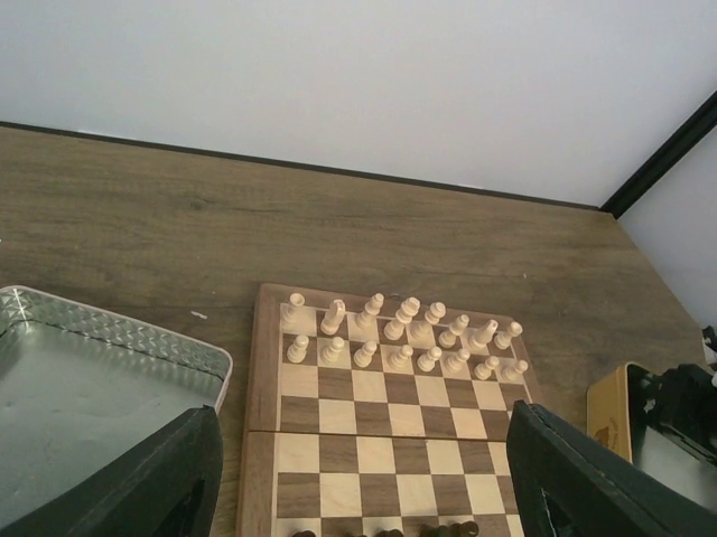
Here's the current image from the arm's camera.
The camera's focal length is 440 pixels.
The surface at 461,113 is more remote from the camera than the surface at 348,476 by 292mm.
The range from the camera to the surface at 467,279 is 559mm.
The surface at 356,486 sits 324mm from the camera.
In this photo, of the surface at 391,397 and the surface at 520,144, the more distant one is the surface at 520,144.
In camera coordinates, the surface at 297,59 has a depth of 508mm.
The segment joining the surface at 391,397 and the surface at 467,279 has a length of 230mm.
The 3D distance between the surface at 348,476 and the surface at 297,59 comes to 444mm.
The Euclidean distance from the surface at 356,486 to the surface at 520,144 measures 574mm.
